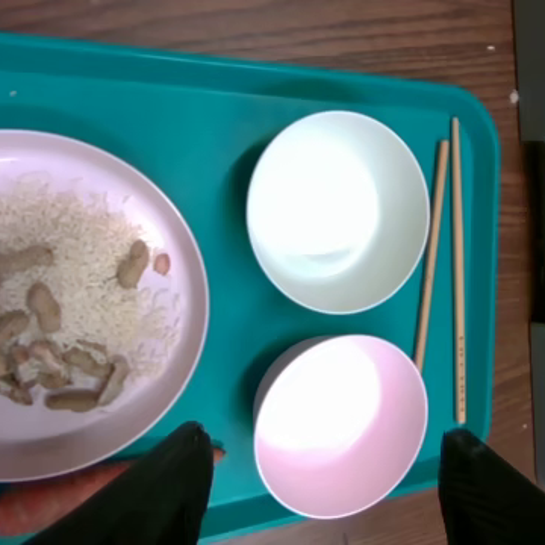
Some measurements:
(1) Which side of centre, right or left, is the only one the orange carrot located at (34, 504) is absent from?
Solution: Right
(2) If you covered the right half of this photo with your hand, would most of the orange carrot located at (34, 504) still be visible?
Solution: Yes
